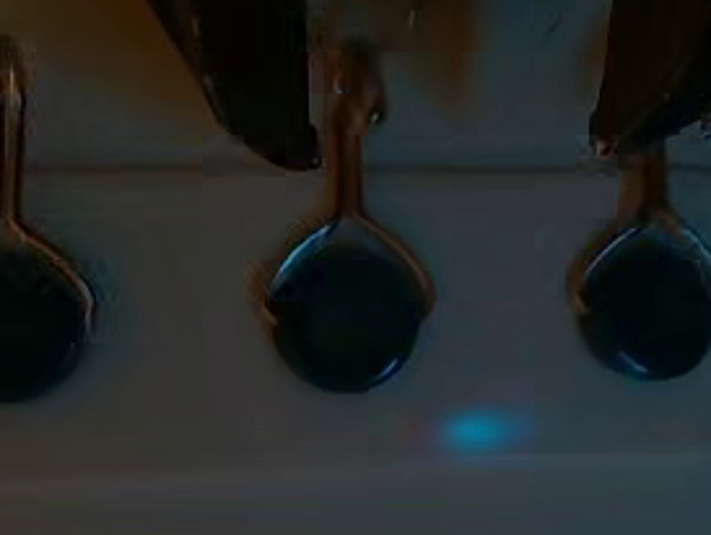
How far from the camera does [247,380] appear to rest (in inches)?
5.14

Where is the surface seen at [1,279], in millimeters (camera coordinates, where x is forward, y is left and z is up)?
(125, 43, -1)

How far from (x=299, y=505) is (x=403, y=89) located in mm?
55

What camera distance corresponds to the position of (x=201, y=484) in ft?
0.427

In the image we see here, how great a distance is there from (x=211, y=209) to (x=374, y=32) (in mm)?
31

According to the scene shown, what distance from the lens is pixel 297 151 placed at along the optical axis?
0.319 ft

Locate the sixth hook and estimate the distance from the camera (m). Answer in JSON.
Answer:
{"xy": [346, 118], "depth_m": 0.132}

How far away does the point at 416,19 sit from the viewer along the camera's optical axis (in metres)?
0.134

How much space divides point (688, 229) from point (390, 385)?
4.5 centimetres

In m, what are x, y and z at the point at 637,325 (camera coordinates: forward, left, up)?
(0.135, -0.037, -0.008)

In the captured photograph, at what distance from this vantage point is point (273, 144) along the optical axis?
0.094m

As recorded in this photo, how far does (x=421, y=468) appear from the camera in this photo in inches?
5.26

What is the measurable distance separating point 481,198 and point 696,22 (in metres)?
0.054

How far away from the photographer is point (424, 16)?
0.438 ft

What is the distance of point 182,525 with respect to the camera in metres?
0.130
